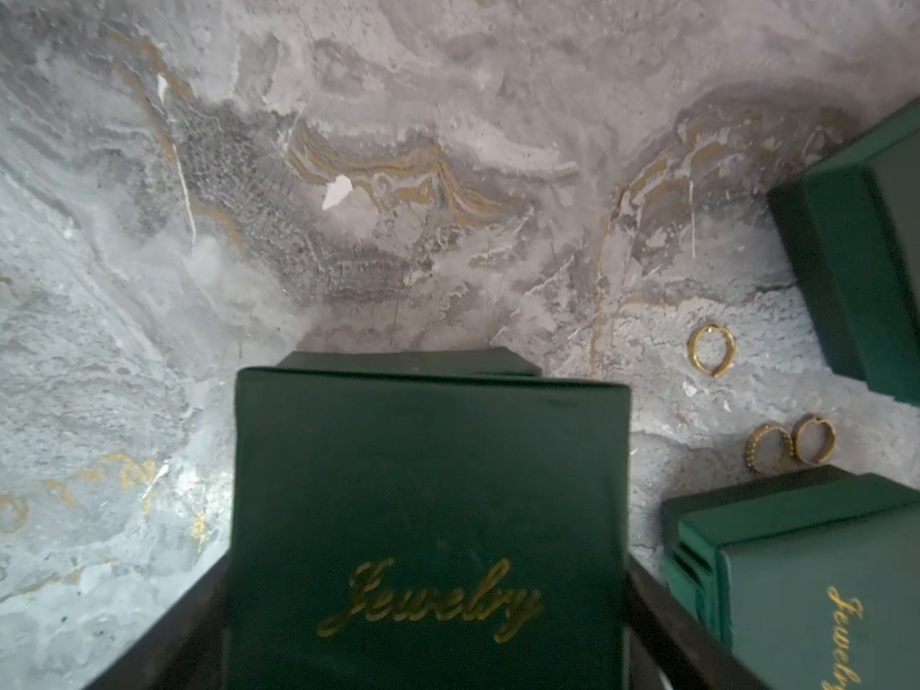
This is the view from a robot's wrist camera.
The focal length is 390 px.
fingertips to the lid located at <428, 507>: 0.0 in to the left, 1.2 in up and 0.4 in back
